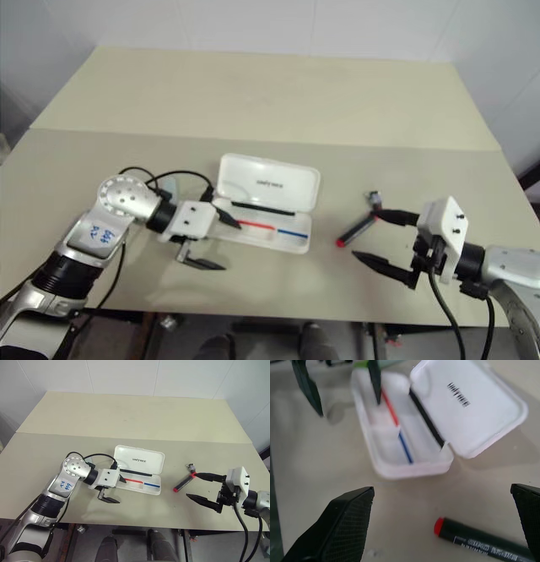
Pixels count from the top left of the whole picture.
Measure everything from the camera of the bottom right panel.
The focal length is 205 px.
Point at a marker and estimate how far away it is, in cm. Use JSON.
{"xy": [487, 546], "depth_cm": 18.8}
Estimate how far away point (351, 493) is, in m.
0.084
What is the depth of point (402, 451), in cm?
25.0
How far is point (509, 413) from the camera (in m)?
0.198
